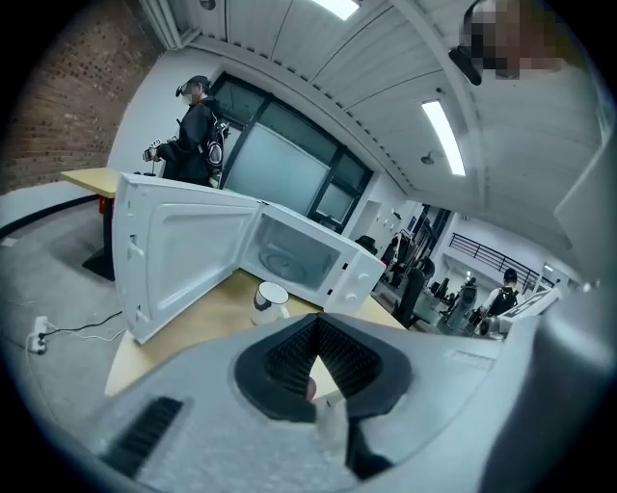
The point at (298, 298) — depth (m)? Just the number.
0.498

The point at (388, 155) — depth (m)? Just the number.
2.527

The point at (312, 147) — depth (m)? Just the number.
2.452

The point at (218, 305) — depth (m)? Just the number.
0.298

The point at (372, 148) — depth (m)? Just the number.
2.367

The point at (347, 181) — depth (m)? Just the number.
2.939

